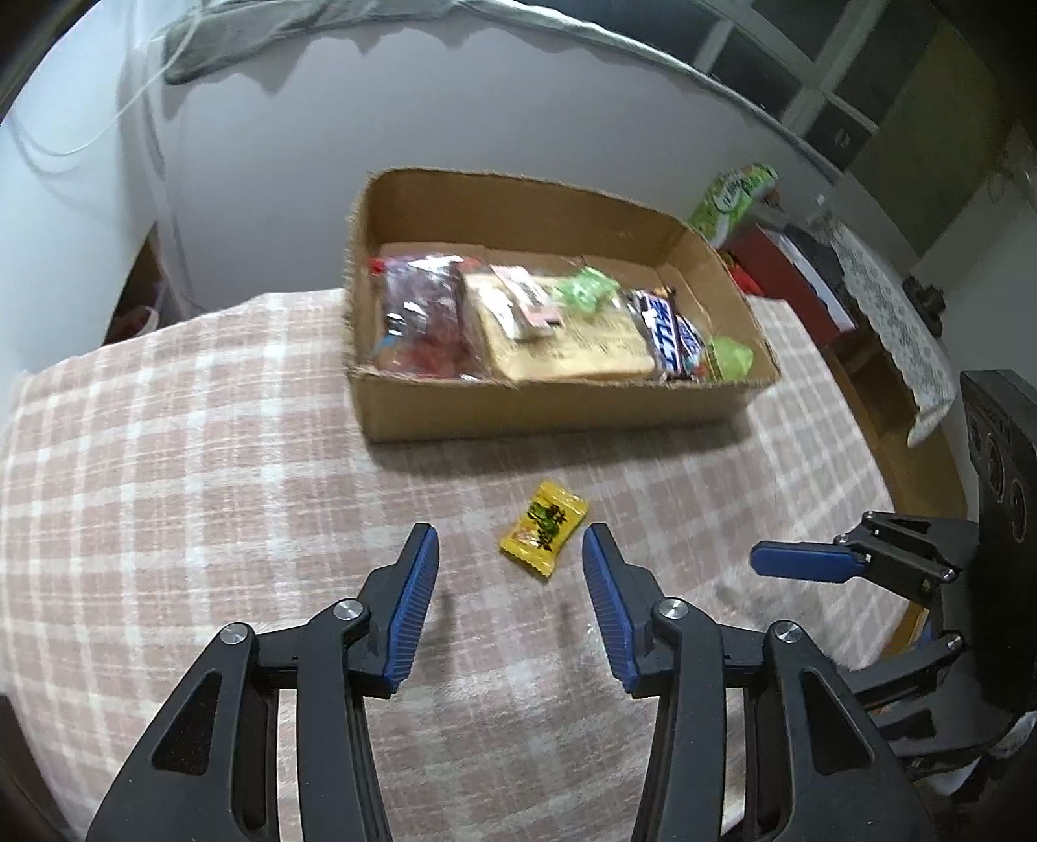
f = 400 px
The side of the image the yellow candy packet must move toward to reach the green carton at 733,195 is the right.
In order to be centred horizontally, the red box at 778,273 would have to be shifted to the left.
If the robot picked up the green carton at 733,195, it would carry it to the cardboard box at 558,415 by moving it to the left in the frame.
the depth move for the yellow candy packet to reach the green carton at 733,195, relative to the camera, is farther
